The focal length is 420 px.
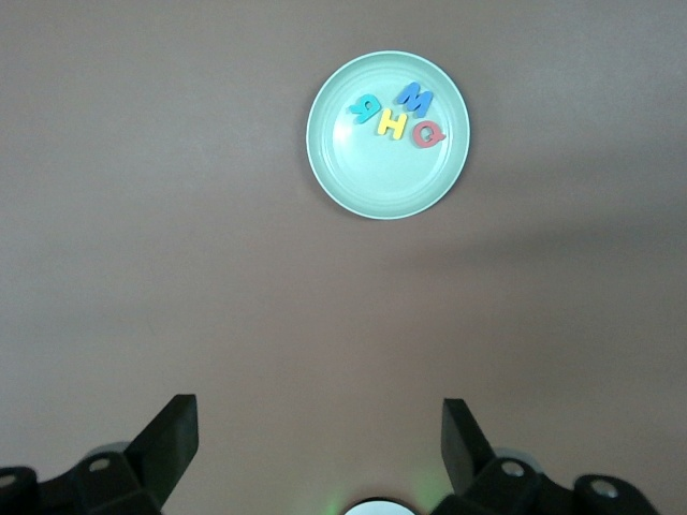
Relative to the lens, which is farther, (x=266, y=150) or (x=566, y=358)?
(x=566, y=358)

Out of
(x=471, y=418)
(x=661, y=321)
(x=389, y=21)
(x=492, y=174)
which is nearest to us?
(x=471, y=418)

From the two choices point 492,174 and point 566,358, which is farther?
point 566,358

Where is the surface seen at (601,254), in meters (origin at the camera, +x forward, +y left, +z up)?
(0.558, -0.344, 0.010)

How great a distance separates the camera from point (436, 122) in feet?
1.701

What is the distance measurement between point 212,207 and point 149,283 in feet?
0.493

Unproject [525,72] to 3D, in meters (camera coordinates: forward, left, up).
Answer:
(0.506, -0.219, 0.233)

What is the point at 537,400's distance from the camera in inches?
24.26

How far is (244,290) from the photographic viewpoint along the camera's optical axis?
1.954 ft

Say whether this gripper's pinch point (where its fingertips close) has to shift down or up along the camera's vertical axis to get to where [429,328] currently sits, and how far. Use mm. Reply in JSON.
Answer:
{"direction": "down", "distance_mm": 33}

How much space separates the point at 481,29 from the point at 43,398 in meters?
0.832

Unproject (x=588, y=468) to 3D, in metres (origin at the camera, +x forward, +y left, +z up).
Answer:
(0.638, -0.374, -0.319)

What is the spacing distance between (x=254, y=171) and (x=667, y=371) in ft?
2.129

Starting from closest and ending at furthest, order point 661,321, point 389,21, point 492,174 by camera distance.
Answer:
point 389,21 < point 492,174 < point 661,321

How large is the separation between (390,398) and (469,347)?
14.2 cm

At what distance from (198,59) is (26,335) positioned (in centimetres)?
49.0

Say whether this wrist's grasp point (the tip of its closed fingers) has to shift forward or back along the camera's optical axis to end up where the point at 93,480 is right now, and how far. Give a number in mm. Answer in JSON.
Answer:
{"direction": "back", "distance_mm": 61}

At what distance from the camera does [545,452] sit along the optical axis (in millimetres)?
636

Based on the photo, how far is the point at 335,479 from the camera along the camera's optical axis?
66.8cm

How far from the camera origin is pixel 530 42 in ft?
1.632

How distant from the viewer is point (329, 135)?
52.8 cm

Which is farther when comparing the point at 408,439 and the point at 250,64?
the point at 408,439

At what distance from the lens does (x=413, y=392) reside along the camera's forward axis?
0.623m

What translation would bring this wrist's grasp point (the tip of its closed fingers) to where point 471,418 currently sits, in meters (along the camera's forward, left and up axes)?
(-0.031, -0.051, 0.012)

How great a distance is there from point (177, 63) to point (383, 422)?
1.897 ft

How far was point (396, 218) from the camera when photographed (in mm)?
530

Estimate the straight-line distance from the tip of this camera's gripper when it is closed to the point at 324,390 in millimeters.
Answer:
484
